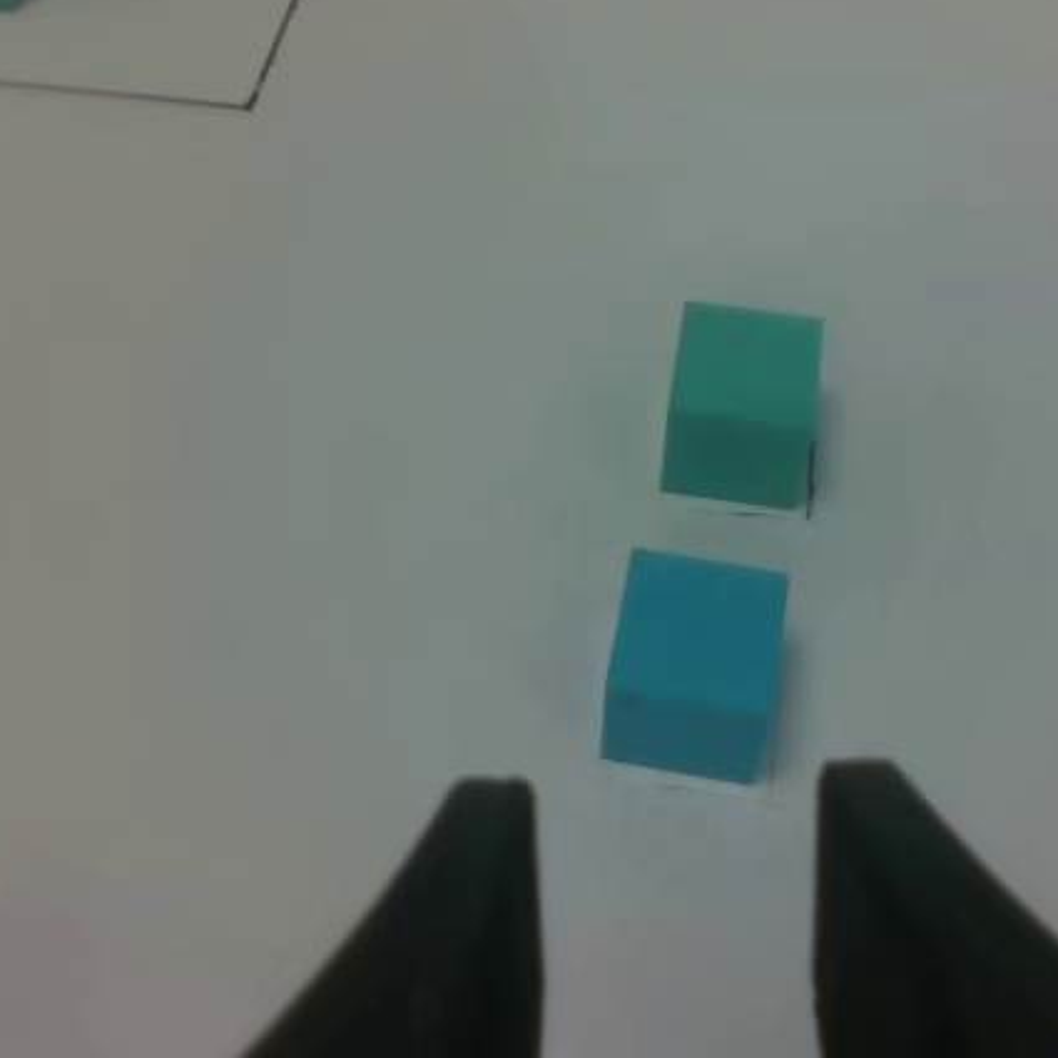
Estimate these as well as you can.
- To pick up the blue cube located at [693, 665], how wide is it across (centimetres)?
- A grasp on the blue cube located at [693, 665] requires a jaw opening of about 4.1cm.
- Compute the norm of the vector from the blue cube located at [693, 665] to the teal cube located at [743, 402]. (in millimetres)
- The distance from the blue cube located at [693, 665] to the teal cube located at [743, 402] is 84mm.
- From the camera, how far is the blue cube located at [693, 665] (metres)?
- The z-distance from the camera to the blue cube located at [693, 665] is 0.363m.
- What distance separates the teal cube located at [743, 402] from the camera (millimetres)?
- The teal cube located at [743, 402] is at a depth of 414mm.
